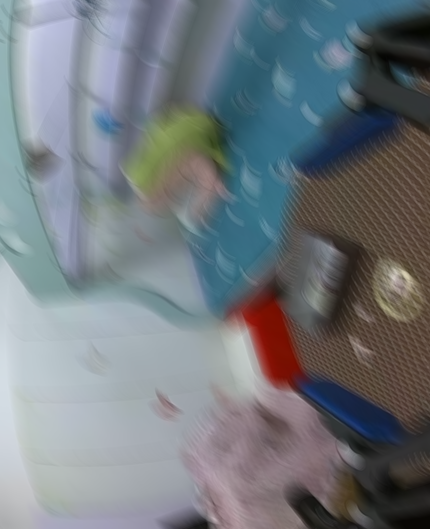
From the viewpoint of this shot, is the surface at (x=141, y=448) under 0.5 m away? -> No.
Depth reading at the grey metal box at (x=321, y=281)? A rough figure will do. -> 0.41 m.
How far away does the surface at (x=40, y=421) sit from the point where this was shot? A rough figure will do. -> 1.00 m.
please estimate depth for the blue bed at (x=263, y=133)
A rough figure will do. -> 0.99 m.
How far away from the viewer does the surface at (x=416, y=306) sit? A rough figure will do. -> 0.24 m.
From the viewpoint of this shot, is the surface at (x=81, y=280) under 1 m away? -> No.
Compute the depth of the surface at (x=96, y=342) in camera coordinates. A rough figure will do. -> 1.38 m.
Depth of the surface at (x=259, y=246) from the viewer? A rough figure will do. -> 1.11 m.
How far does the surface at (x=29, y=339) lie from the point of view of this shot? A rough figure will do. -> 1.24 m.
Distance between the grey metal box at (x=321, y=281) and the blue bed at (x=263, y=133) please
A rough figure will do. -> 0.85 m.
